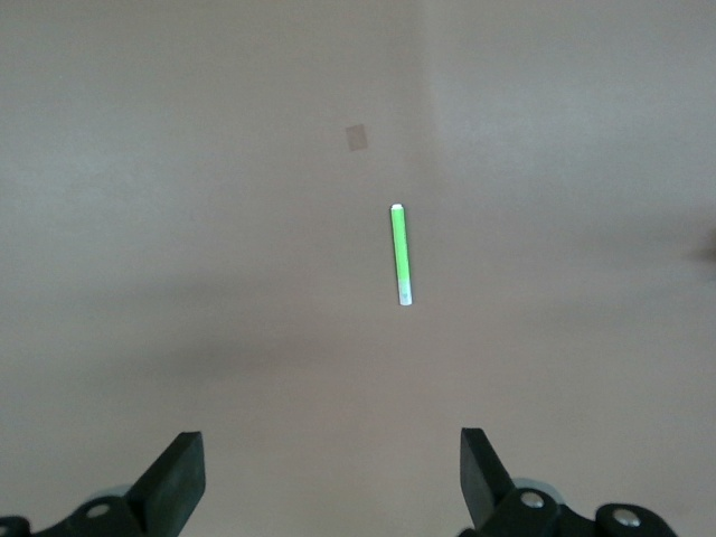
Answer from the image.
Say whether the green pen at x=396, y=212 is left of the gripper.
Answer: Nope
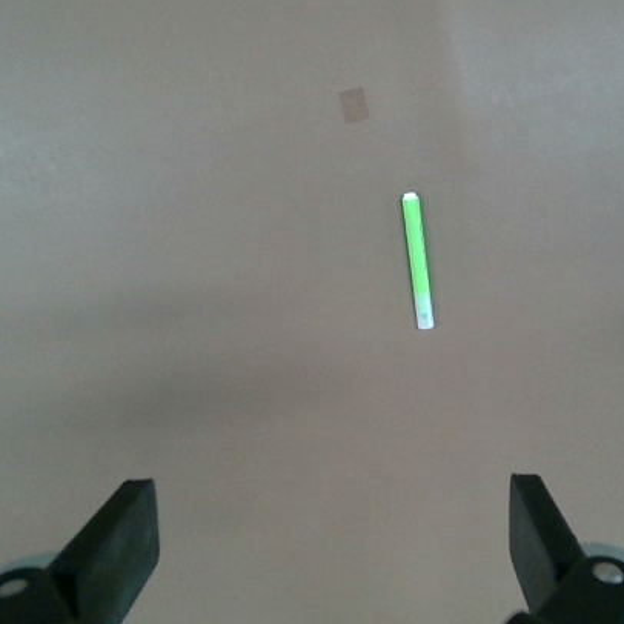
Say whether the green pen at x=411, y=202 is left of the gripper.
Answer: Nope
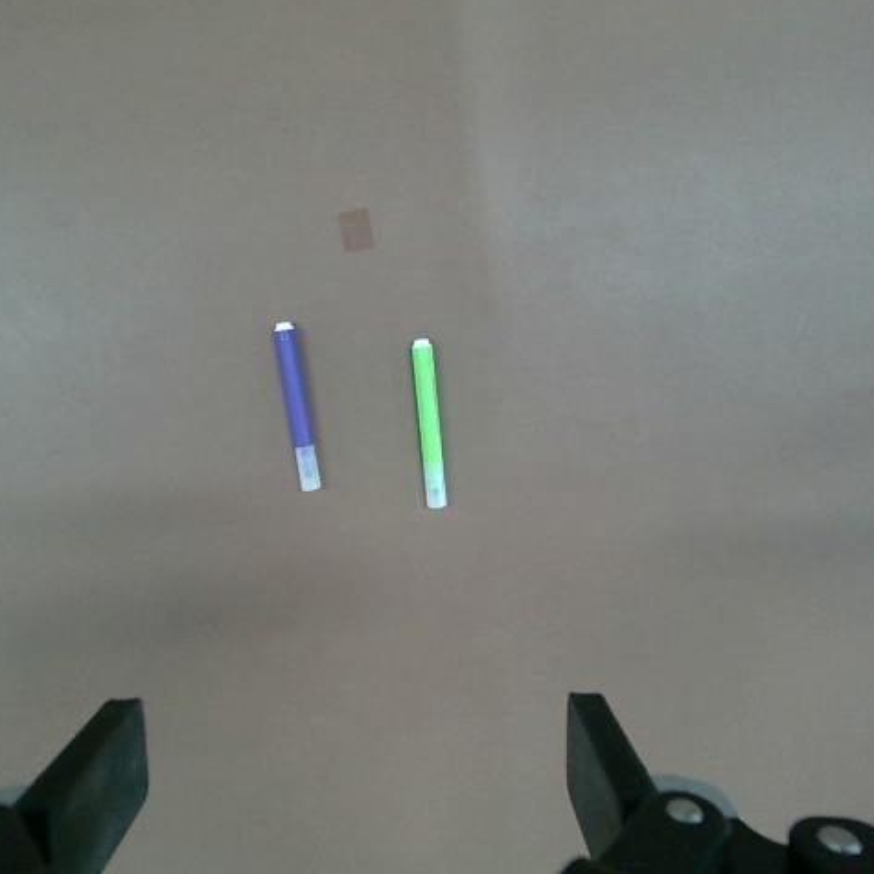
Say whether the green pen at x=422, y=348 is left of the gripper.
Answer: Nope
